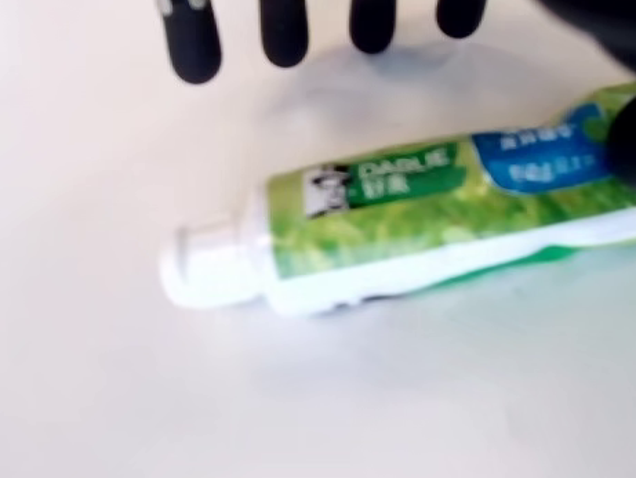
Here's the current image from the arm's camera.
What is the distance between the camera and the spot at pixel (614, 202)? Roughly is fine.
Roughly 12 cm
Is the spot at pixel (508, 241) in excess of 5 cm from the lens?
Yes
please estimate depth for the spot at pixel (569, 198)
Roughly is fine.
Roughly 12 cm
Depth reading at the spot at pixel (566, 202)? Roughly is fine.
Roughly 12 cm
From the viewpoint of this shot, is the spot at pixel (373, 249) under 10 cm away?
No
